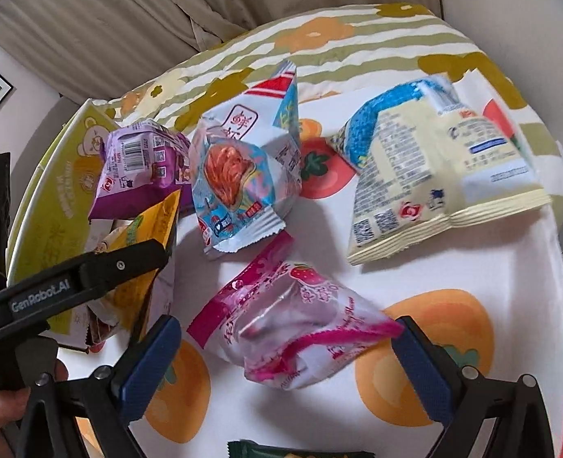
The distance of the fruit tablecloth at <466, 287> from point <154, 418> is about 273mm.
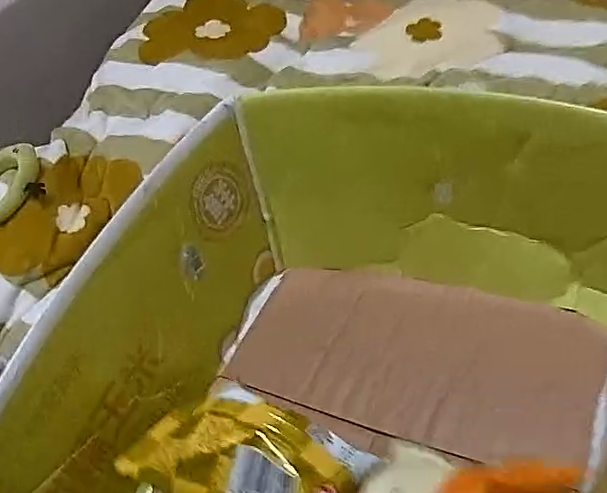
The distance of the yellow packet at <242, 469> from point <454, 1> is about 1027mm.
